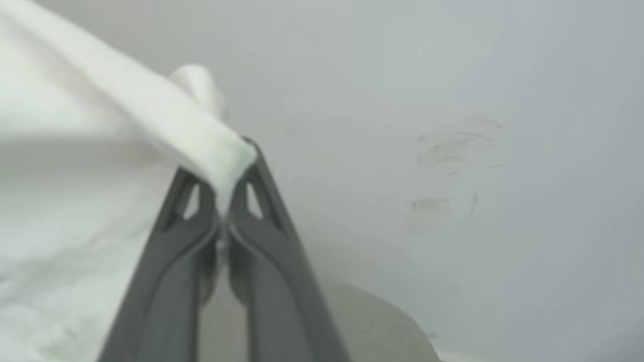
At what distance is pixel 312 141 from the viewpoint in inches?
25.46

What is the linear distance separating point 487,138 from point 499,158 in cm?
3.5

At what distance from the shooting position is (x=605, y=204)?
725 mm

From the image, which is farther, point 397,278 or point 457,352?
point 457,352

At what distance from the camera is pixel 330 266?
0.796 meters

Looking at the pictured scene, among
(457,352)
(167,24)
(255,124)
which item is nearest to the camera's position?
(167,24)

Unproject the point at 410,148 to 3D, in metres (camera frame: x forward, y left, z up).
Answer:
(0.658, -0.106, 0.042)

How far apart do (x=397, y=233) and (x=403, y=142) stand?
158 mm

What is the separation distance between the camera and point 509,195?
2.340ft

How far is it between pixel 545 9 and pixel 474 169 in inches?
8.35

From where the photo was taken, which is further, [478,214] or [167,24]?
[478,214]

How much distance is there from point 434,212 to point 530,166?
0.423 ft

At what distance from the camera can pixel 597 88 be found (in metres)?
0.610

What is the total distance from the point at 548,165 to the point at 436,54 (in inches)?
8.52

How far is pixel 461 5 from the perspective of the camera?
538mm

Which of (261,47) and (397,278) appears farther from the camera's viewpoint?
(397,278)

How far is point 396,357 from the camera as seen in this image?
1.813 ft

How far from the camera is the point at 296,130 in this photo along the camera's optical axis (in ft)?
2.084

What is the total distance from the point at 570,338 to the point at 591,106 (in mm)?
452

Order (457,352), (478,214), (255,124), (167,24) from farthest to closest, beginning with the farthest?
(457,352) > (478,214) > (255,124) > (167,24)

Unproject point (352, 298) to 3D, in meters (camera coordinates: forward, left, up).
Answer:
(0.589, -0.030, -0.127)

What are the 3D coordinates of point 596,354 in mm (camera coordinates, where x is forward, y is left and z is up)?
(945, -437, -277)

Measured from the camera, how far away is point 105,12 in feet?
1.703
